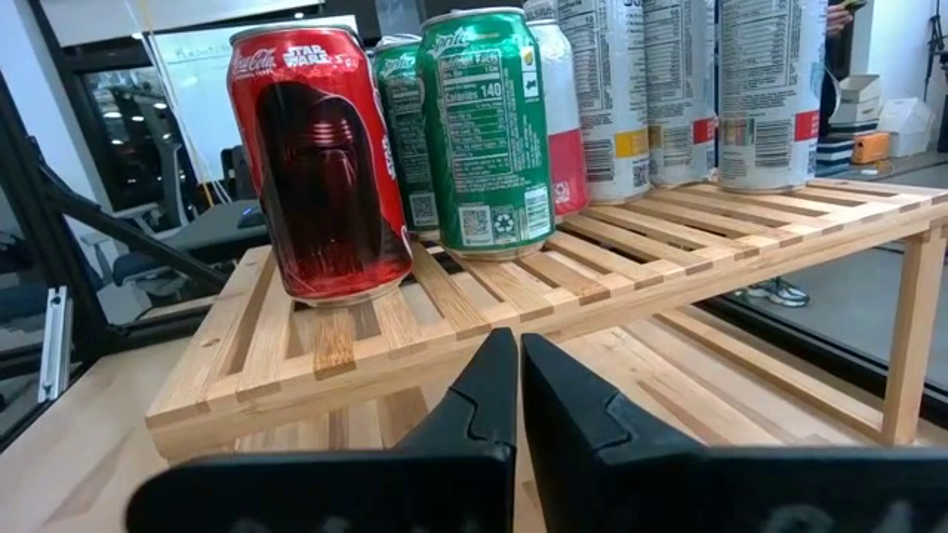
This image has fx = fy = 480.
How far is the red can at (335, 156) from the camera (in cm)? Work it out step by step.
True span ~ 6.1 cm
Edge pixels: (253, 177), (389, 143)
Span in pixels = sqrt((389 - 253)**2 + (177 - 143)**2) = 140 px
Distance = focal length * true span / span in pixels = 480 * 6.1 / 140 = 20.9 cm
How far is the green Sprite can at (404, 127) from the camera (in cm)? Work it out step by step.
True span ~ 11.6 cm
Edge pixels: (396, 39), (415, 235)
Span in pixels = sqrt((415 - 396)**2 + (235 - 39)**2) = 197 px
Distance = focal length * true span / span in pixels = 480 * 11.6 / 197 = 28.3 cm
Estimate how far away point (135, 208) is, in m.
3.192
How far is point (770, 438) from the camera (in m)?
0.336
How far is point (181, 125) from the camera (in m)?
2.972
